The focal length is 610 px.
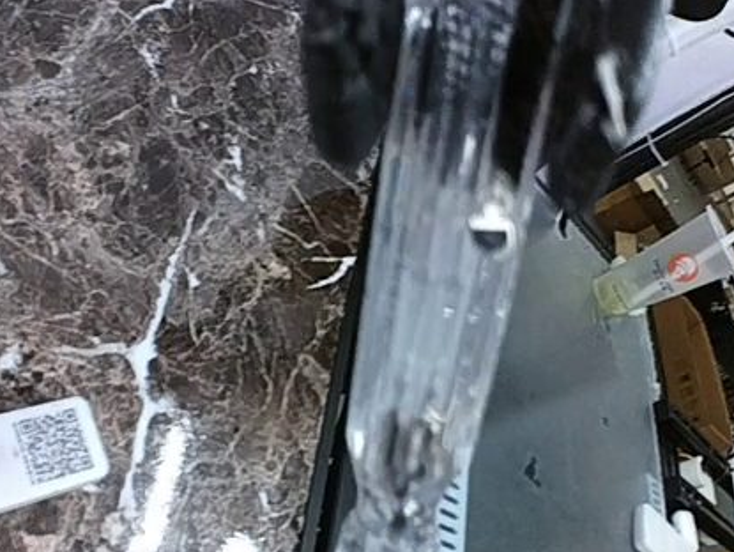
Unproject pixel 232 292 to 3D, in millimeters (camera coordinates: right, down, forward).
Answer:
(-76, 9, 338)

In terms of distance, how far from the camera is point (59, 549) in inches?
8.22

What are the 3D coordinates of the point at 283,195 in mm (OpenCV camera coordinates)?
(-56, -54, 404)

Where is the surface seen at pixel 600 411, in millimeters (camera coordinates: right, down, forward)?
(246, 142, 598)

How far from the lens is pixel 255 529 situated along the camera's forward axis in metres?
0.278

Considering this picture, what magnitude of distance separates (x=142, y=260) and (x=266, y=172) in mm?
127

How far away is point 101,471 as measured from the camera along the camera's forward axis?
21.9 centimetres

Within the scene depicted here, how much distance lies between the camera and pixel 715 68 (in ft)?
1.957

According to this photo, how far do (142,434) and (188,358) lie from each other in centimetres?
5.0

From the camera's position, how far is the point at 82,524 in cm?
22.1

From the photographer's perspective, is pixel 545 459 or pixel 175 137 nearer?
pixel 175 137

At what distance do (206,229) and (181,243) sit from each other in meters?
0.022

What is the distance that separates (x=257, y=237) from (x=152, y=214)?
0.236 ft

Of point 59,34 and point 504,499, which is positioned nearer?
point 59,34

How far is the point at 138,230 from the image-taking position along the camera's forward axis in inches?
12.19

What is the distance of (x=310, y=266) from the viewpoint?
1.286 ft

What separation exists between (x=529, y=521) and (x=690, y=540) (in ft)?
1.121

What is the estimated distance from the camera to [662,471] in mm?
663

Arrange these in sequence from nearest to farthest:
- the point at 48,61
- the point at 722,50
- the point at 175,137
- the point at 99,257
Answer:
the point at 99,257 → the point at 48,61 → the point at 175,137 → the point at 722,50

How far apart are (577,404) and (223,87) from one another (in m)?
0.433

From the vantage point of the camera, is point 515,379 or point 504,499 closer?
point 504,499

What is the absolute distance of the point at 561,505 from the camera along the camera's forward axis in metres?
0.470

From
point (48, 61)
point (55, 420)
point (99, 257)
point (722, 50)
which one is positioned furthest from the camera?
point (722, 50)
